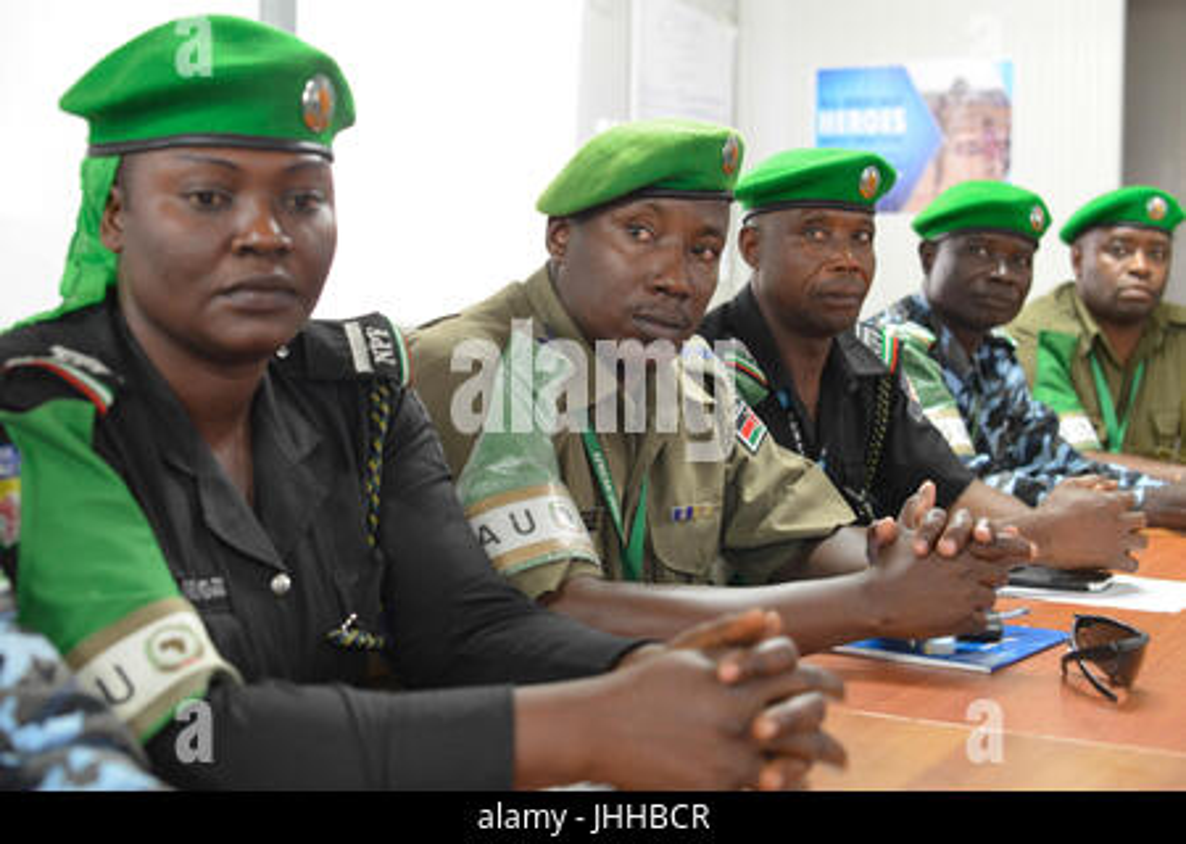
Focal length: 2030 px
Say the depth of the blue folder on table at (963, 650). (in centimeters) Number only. 226.6
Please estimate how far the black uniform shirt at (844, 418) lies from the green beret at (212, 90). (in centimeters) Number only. 139.2
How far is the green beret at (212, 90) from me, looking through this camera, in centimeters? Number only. 185.4
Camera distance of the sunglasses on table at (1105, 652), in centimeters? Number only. 213.0
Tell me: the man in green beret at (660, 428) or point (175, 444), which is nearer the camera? point (175, 444)
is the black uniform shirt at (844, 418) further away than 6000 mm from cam No.
